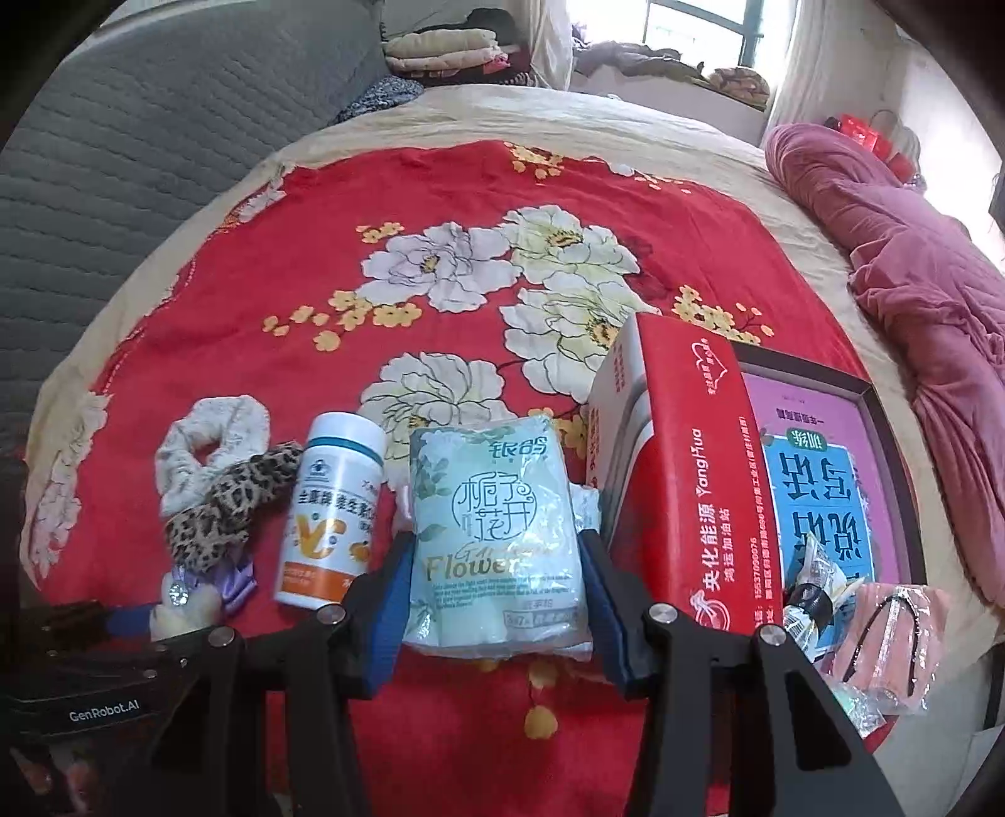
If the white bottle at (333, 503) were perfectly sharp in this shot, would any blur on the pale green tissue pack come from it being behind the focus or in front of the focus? in front of the focus
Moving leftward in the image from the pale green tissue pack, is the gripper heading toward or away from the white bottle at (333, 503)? toward
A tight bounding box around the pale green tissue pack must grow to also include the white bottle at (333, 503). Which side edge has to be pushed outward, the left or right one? left
